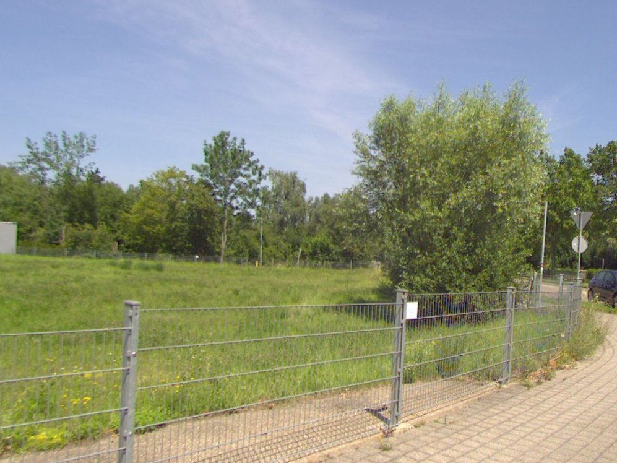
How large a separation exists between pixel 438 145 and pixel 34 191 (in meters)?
59.4

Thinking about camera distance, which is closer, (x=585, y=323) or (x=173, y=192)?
(x=585, y=323)

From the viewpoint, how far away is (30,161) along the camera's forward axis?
235 ft

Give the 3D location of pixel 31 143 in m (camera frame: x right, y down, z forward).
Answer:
(-28.63, -8.68, 69.34)

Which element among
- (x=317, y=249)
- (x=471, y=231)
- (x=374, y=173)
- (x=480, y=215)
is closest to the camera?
(x=480, y=215)

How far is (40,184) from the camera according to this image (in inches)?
2739

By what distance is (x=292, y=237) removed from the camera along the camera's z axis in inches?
3097

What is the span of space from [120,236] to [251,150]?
17288mm

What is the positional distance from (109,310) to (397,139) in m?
9.86

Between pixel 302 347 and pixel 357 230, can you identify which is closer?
pixel 302 347

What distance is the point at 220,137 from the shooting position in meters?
67.4

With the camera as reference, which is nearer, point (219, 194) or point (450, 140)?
point (450, 140)

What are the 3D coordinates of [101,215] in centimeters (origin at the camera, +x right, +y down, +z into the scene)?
(-2469, -181, 7857)

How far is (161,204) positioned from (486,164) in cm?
5084

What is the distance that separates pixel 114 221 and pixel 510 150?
69655mm

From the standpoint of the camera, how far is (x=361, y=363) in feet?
25.6

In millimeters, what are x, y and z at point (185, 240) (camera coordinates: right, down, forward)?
(-13163, 1020, 69363)

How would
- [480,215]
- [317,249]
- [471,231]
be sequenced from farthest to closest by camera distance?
[317,249]
[471,231]
[480,215]

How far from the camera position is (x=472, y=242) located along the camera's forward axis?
16723 mm

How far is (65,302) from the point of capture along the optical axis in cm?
2220

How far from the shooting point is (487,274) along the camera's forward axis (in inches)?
636

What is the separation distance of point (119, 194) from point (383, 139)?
6822cm

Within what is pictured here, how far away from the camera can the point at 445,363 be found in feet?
24.3
